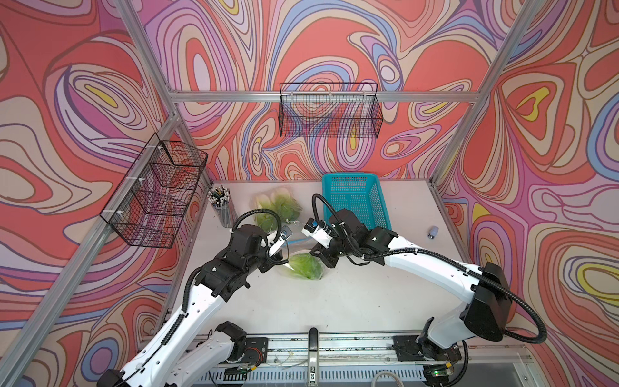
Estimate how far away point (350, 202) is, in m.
1.138
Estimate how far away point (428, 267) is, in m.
0.486
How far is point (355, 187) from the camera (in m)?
1.158
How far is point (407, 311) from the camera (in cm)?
83.2
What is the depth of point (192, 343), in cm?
45.7
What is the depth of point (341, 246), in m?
0.644
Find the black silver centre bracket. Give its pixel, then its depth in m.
(313, 347), 0.709 m
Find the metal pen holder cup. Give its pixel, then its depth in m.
(219, 196), 0.955 m
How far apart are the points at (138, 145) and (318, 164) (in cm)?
73.6
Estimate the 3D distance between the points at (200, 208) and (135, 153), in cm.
46.8
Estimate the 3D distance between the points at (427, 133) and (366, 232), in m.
0.706
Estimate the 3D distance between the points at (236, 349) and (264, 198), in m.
0.591
